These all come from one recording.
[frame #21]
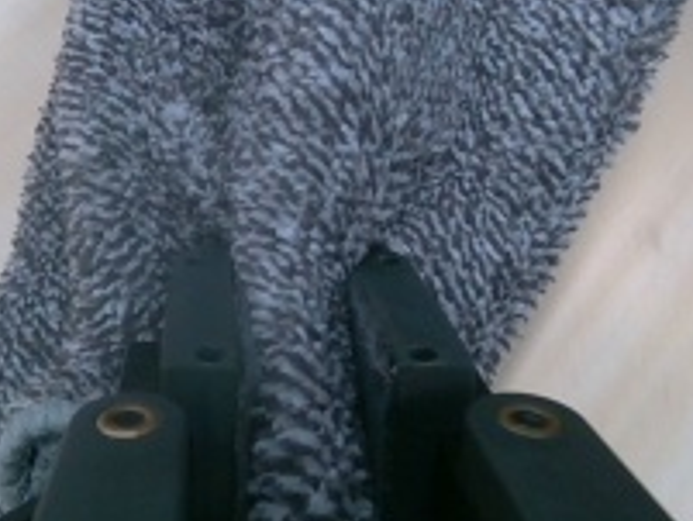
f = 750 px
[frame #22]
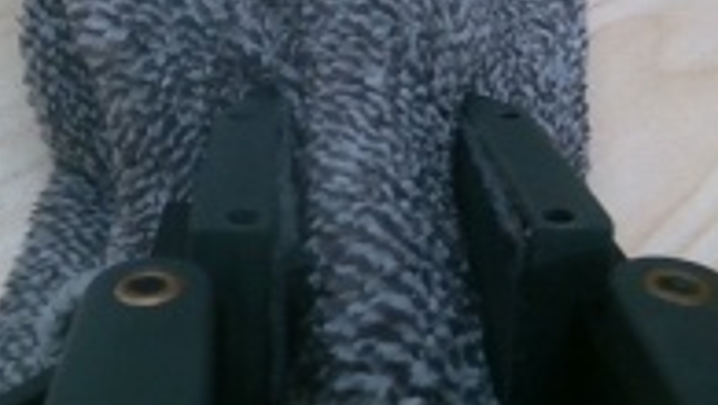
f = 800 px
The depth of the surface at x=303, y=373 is 0.082 m.
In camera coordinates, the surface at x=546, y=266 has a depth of 0.076 m.
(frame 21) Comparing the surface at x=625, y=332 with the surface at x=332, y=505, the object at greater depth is the surface at x=625, y=332.
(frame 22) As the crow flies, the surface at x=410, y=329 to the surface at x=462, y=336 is 0.006 m.
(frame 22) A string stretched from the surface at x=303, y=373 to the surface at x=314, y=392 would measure 0.002 m.
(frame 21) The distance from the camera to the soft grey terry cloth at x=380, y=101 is 0.100 m.
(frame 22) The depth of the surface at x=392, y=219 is 0.087 m.
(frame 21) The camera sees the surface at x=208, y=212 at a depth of 0.097 m.
